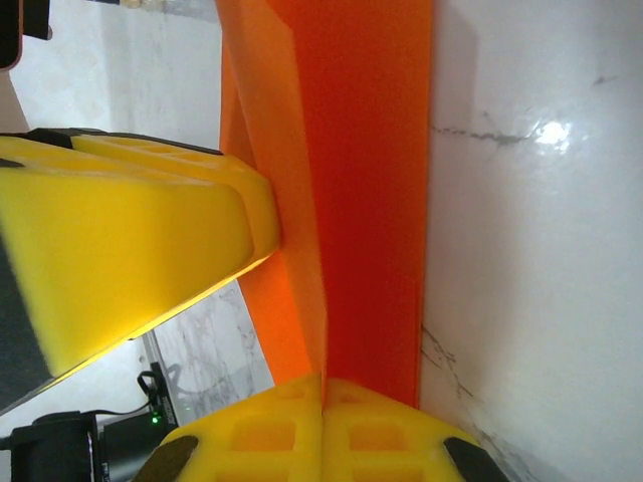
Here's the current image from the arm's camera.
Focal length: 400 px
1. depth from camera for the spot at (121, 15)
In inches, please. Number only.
17.8
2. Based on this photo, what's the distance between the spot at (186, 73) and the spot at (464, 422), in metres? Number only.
0.219
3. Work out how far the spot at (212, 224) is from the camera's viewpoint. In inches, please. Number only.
2.8
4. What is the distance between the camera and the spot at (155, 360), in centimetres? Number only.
53.8
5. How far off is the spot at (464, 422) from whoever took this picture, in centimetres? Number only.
6.9
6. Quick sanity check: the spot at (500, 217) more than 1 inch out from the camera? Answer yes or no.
yes
